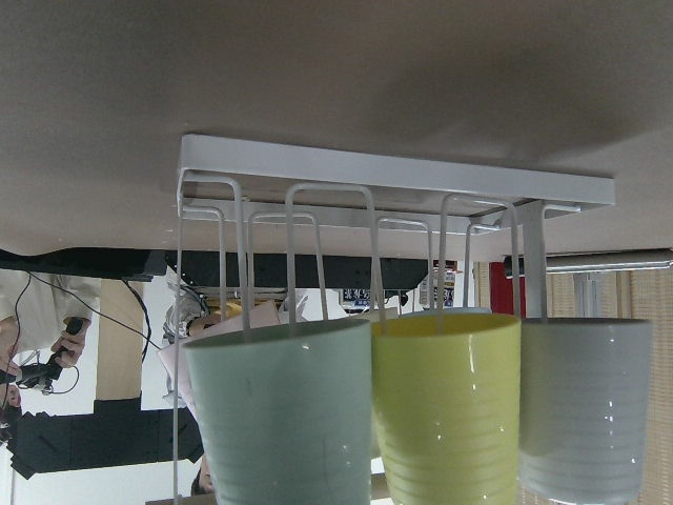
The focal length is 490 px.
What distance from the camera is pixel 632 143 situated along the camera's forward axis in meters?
0.21

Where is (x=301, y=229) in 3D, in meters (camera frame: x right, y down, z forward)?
(-0.033, -0.024, 0.456)

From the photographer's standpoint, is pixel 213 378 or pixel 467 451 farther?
pixel 467 451

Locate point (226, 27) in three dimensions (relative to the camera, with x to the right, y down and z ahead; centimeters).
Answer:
(-2.7, -5.6, 12.1)

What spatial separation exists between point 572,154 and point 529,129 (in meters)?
0.04

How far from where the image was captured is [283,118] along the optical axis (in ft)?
0.59

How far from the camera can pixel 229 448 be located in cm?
17.2

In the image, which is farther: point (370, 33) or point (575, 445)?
point (575, 445)

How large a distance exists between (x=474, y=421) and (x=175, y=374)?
159mm

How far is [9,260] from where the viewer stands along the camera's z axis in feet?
1.97

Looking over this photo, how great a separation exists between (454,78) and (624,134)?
0.307ft

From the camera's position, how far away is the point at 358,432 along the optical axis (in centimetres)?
18.0

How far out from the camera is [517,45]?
0.13 m

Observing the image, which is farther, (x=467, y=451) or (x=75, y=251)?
(x=75, y=251)

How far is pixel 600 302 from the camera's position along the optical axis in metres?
0.83

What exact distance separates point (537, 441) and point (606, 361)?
4.9 cm

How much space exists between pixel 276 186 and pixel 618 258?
20.99 inches

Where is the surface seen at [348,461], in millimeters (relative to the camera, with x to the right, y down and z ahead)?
(4, 74, 176)

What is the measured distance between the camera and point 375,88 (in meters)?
0.15

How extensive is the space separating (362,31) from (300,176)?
0.306ft

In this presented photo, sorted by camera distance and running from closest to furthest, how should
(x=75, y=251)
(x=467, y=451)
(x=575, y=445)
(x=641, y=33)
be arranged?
(x=641, y=33) → (x=467, y=451) → (x=575, y=445) → (x=75, y=251)

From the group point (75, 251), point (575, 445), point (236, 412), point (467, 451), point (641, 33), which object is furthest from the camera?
point (75, 251)

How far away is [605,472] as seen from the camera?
0.21 metres
